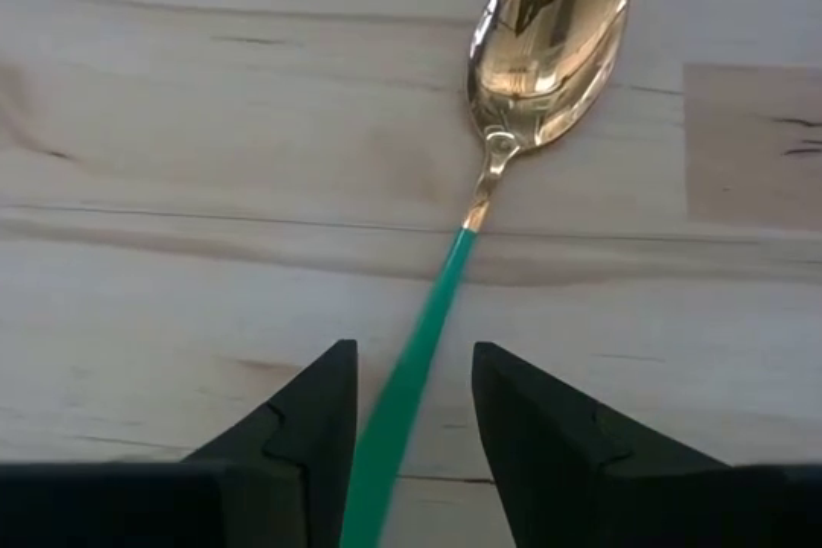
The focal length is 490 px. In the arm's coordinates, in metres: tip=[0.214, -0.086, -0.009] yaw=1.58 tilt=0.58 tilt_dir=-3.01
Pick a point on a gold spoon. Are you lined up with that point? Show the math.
Gold spoon: at (545, 40)
Spot straight below the gripper: (415, 360)
Offset right in the image ≈ 0.034 m
Offset up in the image ≈ 0.076 m
Image right, in the arm's axes = (cos(yaw), sin(yaw)) = (cos(1.58), sin(1.58)) = (-0.009, 1.000)
Image up, in the arm's axes = (-sin(yaw), cos(yaw)) = (-1.000, -0.009)
Move = offset right × image right + offset up × image up = 0.034 × (-0.009, 1.000) + 0.076 × (-1.000, -0.009) = (-0.076, 0.033) m
New position = tip + move = (0.214, -0.086) + (-0.076, 0.033) = (0.138, -0.053) m
Length of the move = √((-0.076)² + 0.033²) = 0.083 m
Lined up (within 0.02 m)? 0.083 ≥ 0.02, so no
